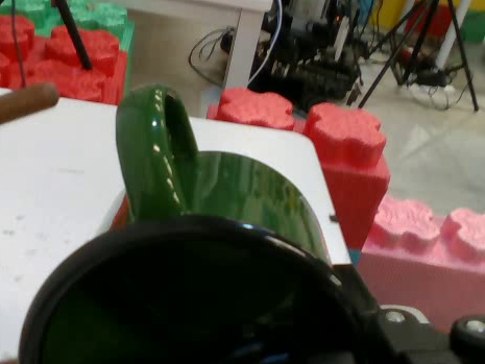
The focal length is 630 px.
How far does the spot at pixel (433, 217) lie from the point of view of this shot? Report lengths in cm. ~119.2 centimeters
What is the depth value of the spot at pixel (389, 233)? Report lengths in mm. ~1101 millimeters
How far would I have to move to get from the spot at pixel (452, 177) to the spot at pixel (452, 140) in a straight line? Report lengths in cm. ~28.5 centimeters
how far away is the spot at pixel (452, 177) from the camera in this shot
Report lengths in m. ~2.148 meters
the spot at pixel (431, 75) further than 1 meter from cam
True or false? true
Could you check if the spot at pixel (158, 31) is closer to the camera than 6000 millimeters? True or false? true
